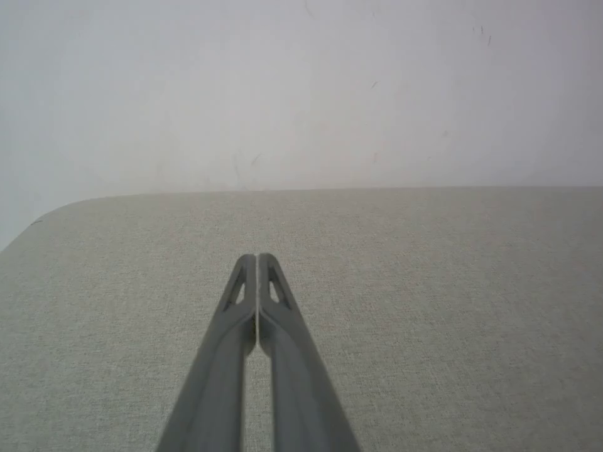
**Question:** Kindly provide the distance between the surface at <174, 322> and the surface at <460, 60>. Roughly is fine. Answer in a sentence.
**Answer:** Taking depth into account, the surface at <174, 322> and the surface at <460, 60> are 23 inches apart.

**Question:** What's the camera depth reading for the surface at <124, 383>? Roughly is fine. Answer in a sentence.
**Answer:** The camera sees the surface at <124, 383> at a depth of 8 inches.

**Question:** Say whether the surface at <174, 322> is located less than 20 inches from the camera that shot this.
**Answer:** yes

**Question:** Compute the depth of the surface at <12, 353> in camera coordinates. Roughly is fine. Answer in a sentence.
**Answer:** The depth at the surface at <12, 353> is 8 inches.

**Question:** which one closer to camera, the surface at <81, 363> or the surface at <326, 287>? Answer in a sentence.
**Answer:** Between the surface at <81, 363> and the surface at <326, 287>, the one that comes first in depth is the surface at <81, 363>.

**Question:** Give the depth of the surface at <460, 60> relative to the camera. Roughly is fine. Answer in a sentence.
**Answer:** The surface at <460, 60> lies at roughly 21 inches from the camera.

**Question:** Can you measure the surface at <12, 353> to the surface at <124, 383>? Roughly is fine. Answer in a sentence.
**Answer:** The straight-line distance between the surface at <12, 353> and the surface at <124, 383> is 4 inches.

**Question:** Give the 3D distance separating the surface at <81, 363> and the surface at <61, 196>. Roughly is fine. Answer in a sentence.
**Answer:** A straight line from the surface at <81, 363> to the surface at <61, 196> would be 20 inches long.

